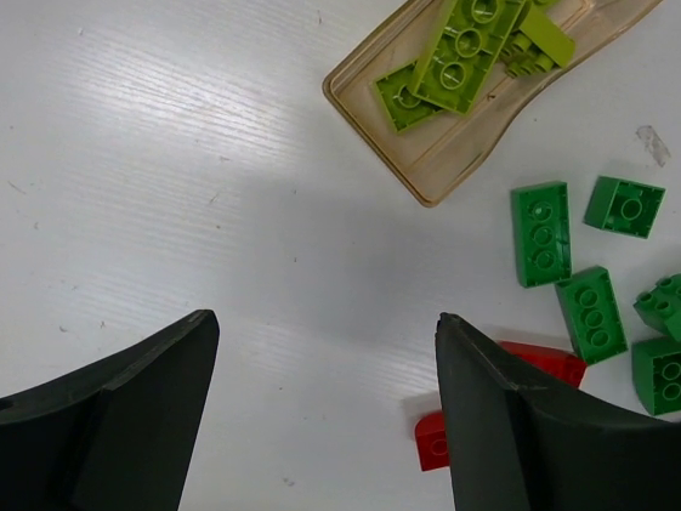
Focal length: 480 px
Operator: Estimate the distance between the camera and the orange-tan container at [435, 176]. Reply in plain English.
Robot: From the lens, the orange-tan container at [435, 176] is about 11.7 inches away.
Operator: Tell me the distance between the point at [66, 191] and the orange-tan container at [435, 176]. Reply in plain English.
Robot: The real-world distance between the point at [66, 191] and the orange-tan container at [435, 176] is approximately 8.8 inches.
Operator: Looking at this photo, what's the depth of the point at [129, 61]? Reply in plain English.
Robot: Relative to the camera, the point at [129, 61] sits at a depth of 10.6 inches.
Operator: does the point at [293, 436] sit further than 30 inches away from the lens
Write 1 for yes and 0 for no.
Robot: 0
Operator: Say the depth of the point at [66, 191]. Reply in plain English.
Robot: The distance between the lens and the point at [66, 191] is 11.2 inches.
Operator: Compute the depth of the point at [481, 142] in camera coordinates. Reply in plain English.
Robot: The point at [481, 142] sits 11.6 inches from the camera.
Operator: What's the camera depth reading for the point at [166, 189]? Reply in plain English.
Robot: The photo places the point at [166, 189] at a depth of 11.4 inches.
